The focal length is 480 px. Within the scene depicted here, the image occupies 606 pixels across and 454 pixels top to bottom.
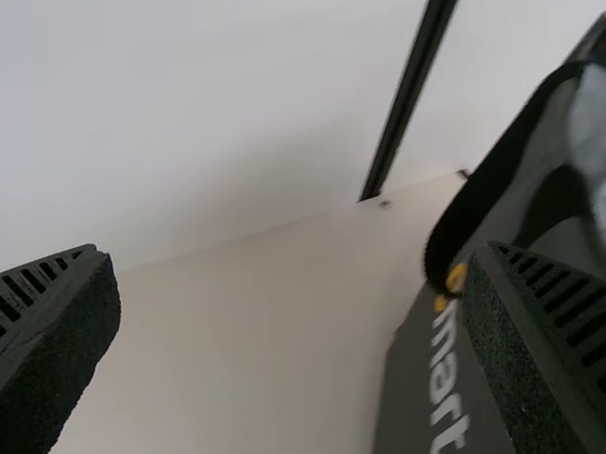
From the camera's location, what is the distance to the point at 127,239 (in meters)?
0.518

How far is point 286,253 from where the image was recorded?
1.974 ft

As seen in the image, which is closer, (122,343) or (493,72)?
(122,343)

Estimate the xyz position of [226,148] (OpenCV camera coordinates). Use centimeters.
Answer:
(-7.6, -7.9, 48.6)

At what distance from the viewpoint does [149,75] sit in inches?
15.29

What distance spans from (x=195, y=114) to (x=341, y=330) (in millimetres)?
283

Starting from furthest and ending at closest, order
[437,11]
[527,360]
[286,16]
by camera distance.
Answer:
[437,11] > [286,16] > [527,360]

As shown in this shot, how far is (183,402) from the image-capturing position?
475 mm

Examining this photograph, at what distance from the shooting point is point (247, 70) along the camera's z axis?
0.428 meters

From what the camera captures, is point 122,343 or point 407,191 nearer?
point 122,343

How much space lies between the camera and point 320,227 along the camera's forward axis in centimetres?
63.5

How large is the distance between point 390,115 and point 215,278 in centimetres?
28.2

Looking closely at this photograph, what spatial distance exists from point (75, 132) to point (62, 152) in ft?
0.072

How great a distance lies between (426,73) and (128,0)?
0.332 metres

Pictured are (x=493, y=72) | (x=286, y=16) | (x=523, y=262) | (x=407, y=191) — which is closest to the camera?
(x=523, y=262)

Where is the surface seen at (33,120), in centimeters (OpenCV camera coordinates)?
(-20.5, -8.1, 37.1)

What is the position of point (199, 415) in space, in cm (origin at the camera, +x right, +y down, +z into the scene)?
(-9.9, 18.1, 47.1)

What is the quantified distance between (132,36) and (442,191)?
500mm

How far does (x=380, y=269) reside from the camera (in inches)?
24.04

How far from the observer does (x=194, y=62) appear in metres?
0.397

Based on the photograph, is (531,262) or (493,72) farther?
(493,72)

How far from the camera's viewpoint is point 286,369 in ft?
1.678

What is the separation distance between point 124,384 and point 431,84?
46.6 centimetres
